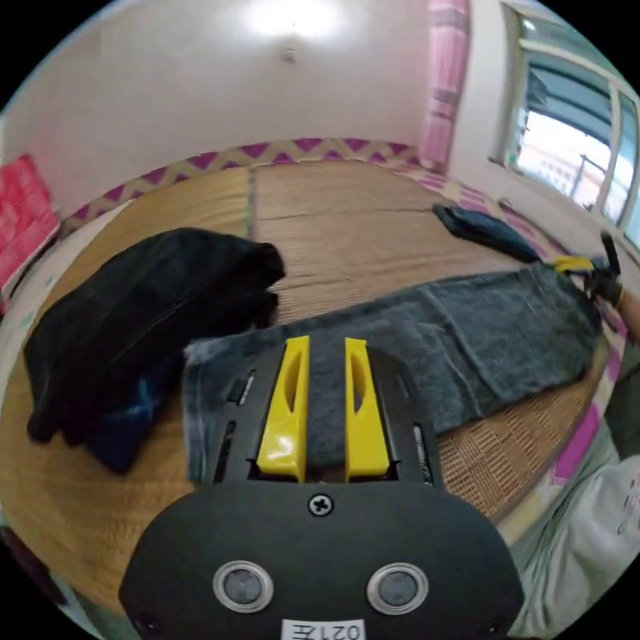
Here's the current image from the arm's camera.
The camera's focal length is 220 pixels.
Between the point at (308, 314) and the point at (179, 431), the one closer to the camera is the point at (179, 431).
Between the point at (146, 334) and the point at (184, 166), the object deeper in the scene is the point at (184, 166).
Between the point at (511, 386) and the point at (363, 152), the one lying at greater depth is the point at (363, 152).
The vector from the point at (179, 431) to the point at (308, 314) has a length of 25.5 cm.
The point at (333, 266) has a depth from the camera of 45.3 cm.
